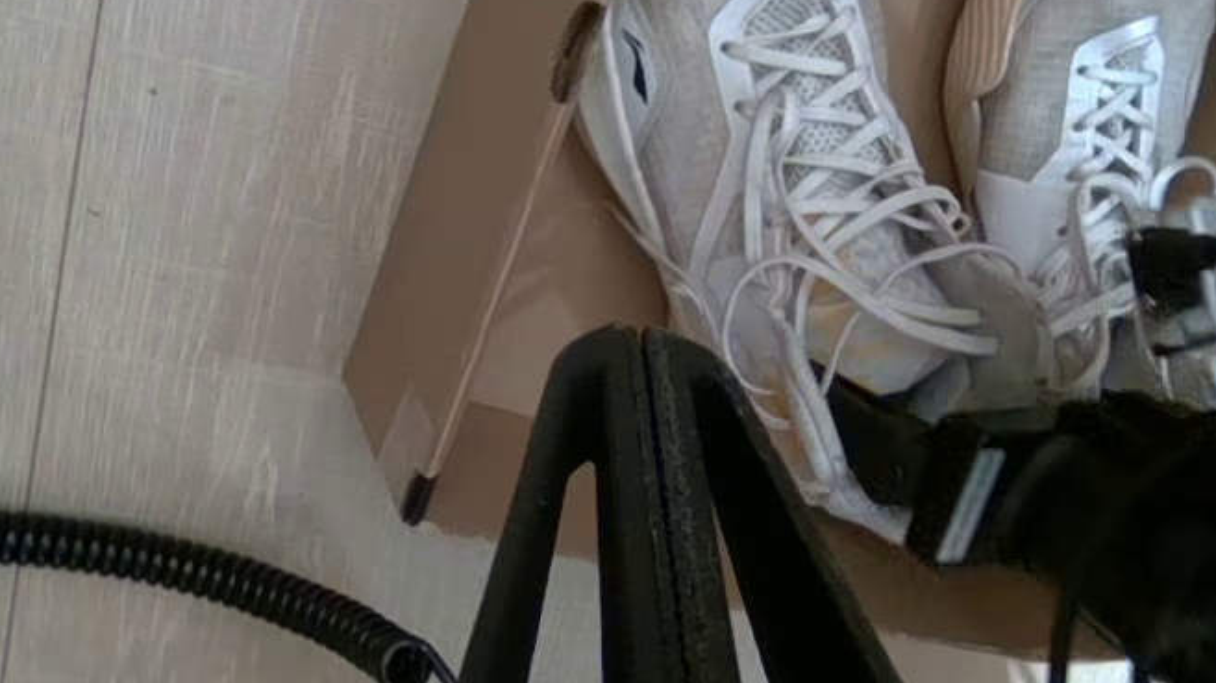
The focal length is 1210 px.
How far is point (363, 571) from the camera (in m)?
0.544
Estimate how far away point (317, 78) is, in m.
0.458
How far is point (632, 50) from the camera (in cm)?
43.0
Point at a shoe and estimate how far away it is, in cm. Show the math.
Location: (1089, 17)
Endpoints: (944, 108), (1188, 112)
Apparent size = sqrt((1188 - 944)**2 + (112 - 108)**2) = 244 px
True size ~ 9.6 cm
Depth = focal length * true size / apparent size = 1210 * 9.6 / 244 = 47.6 cm
